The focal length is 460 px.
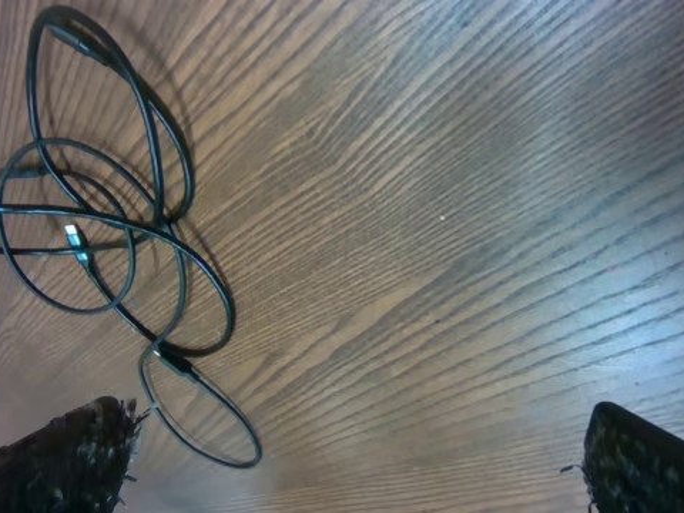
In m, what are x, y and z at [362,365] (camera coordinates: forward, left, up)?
(0.284, -0.013, -0.067)

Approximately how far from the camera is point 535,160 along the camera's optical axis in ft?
0.591

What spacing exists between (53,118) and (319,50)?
203 millimetres

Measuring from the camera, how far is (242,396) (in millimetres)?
363

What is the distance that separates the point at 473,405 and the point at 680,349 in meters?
0.108

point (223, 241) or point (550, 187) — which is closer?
point (550, 187)

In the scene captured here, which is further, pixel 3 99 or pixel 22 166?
pixel 22 166

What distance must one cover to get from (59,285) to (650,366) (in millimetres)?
434

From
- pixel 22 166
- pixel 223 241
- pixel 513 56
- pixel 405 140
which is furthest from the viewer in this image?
pixel 22 166

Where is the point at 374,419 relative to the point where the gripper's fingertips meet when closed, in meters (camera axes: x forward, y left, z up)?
(0.209, -0.017, -0.073)

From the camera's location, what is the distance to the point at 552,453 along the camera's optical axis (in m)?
0.250

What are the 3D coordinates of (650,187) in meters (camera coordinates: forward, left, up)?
(0.166, -0.115, 0.026)

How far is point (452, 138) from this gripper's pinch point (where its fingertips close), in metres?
0.135

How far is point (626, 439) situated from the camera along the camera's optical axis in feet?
0.265

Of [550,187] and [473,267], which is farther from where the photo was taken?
[473,267]

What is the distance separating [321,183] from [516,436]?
0.178 metres

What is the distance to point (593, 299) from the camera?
0.197 m

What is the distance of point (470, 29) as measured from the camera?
0.551 ft

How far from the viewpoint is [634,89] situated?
154mm

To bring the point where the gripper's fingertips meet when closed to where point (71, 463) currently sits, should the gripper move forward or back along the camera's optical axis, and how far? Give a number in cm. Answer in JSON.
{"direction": "back", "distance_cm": 1.8}

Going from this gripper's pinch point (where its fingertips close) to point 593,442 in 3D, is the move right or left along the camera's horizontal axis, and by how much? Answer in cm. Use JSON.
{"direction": "right", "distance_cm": 4.7}

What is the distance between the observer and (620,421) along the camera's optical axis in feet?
0.274

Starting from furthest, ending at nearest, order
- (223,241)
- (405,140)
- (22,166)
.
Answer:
(22,166), (223,241), (405,140)

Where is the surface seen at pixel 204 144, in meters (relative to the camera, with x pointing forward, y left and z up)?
(0.255, 0.075, 0.061)

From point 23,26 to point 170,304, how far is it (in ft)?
0.630

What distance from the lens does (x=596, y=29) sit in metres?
0.151

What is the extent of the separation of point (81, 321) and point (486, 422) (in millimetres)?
355
